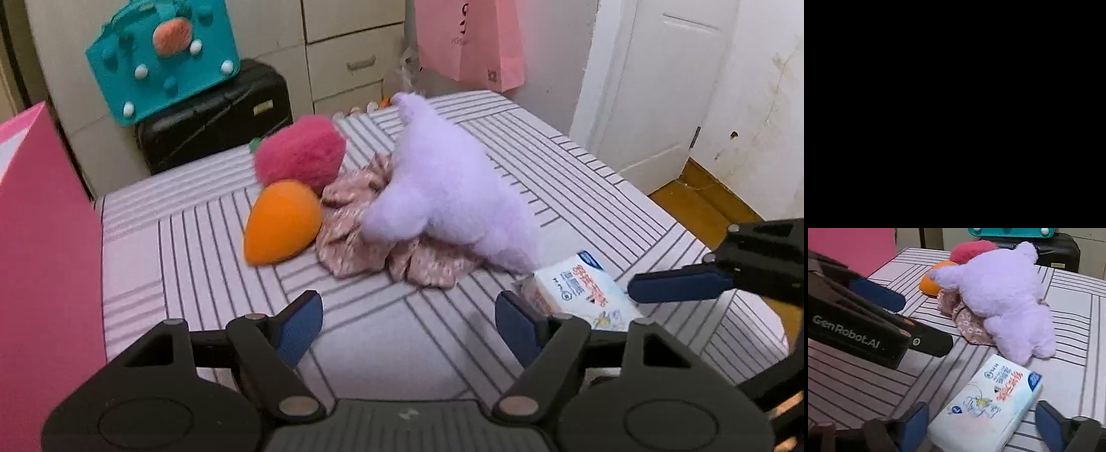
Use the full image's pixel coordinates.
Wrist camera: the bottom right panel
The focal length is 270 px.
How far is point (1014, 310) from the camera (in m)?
0.208
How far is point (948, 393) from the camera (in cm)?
19.7
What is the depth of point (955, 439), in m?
0.149
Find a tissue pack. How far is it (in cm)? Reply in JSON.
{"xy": [988, 410], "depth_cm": 16.1}
